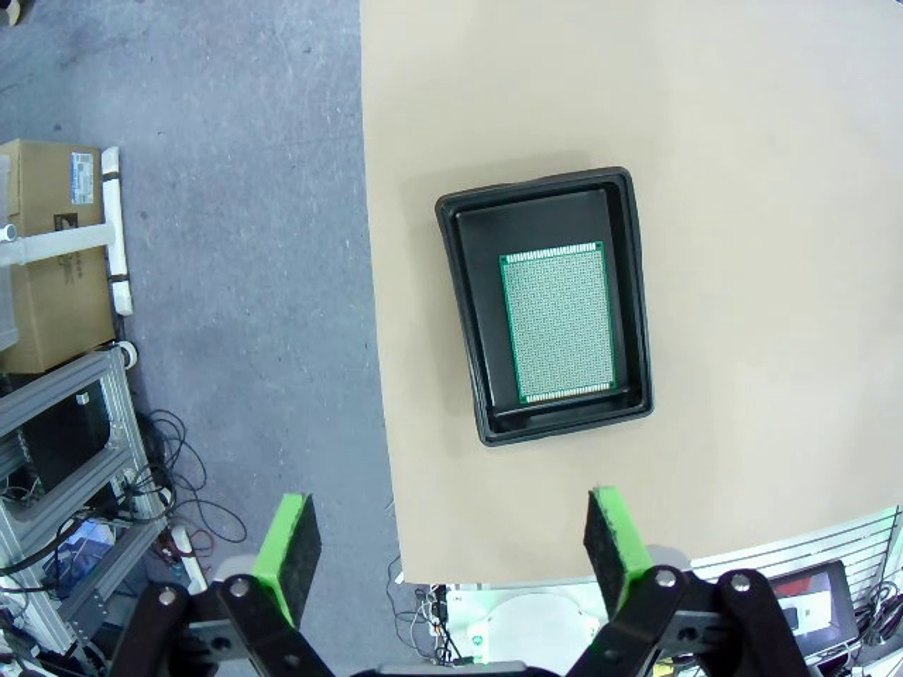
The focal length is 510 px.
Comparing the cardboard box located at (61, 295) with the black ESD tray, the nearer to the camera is the black ESD tray.
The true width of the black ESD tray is 5.2 inches.
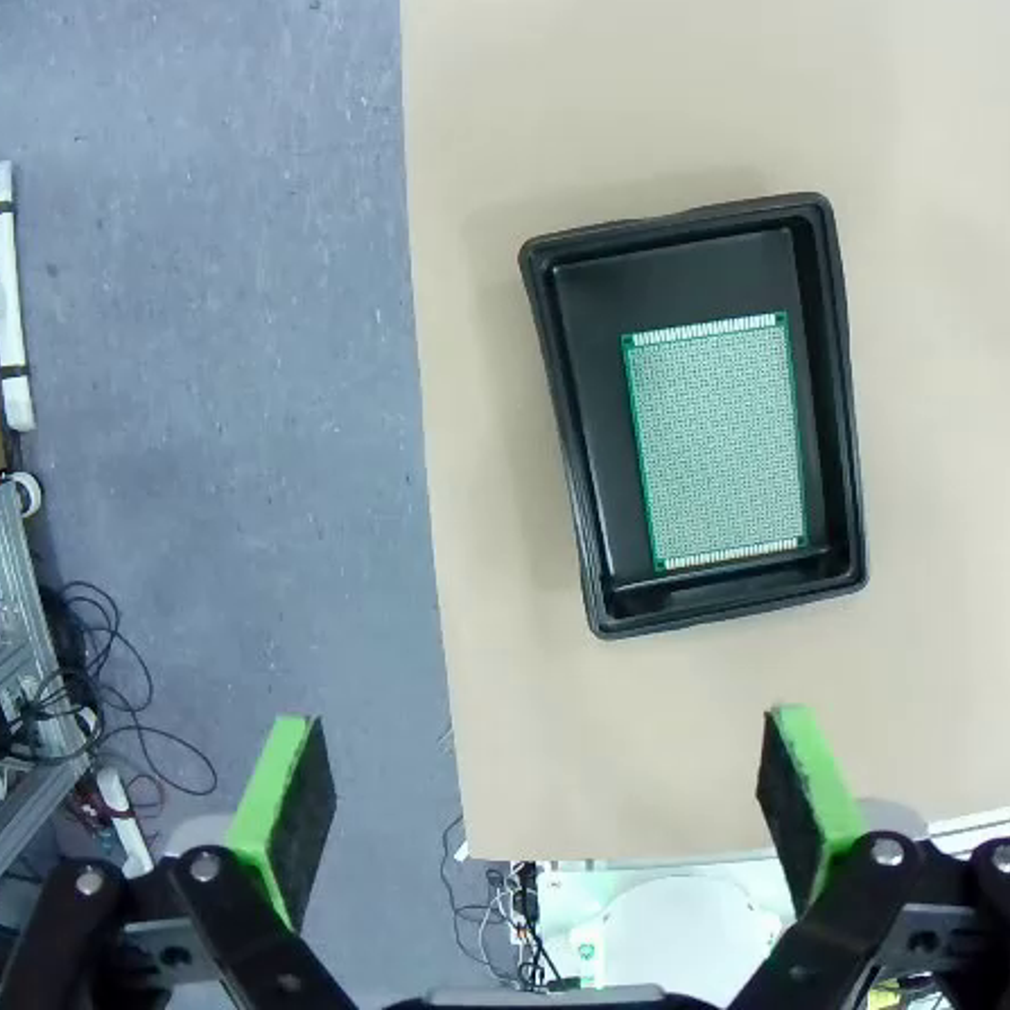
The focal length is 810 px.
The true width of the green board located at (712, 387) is 3.1 inches.
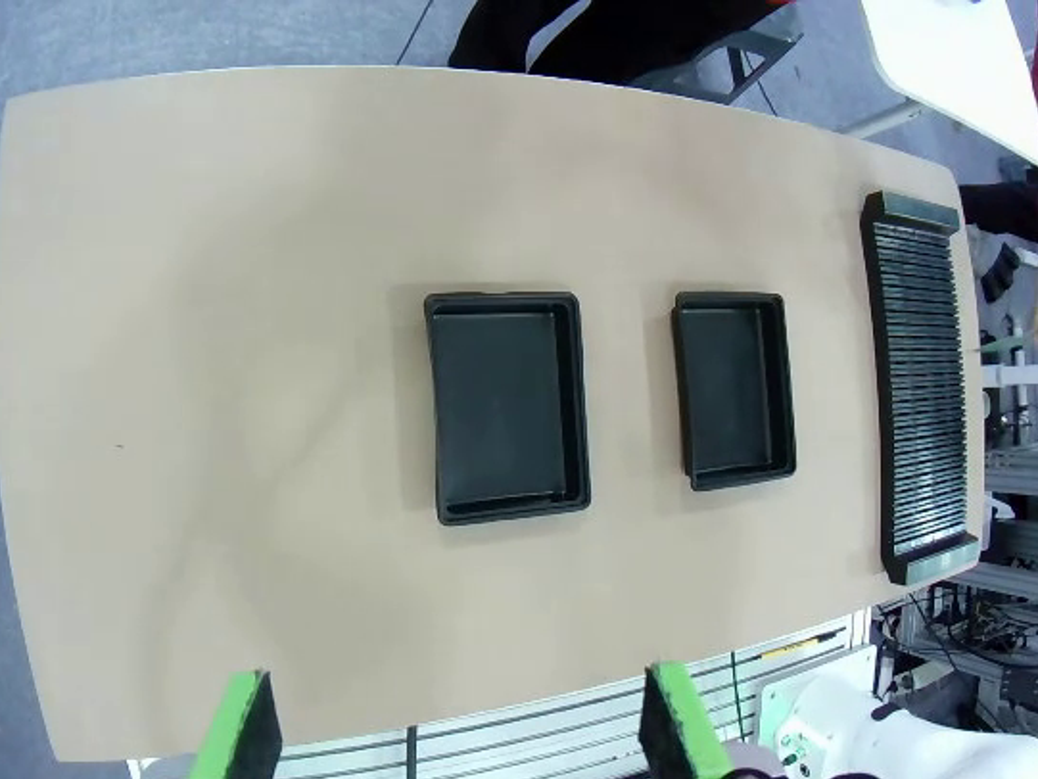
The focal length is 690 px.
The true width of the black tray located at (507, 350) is 5.0 inches.
